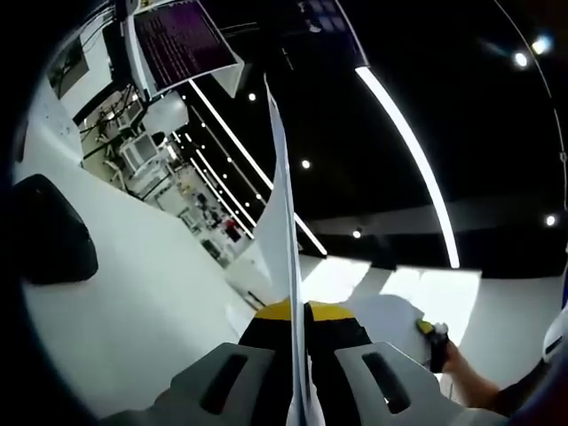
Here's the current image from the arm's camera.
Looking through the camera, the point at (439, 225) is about 7.1 ft away.
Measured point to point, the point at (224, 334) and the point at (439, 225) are 9.4 ft apart.
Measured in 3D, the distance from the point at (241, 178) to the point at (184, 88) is 12.5 ft.
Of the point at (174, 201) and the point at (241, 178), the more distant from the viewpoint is the point at (241, 178).
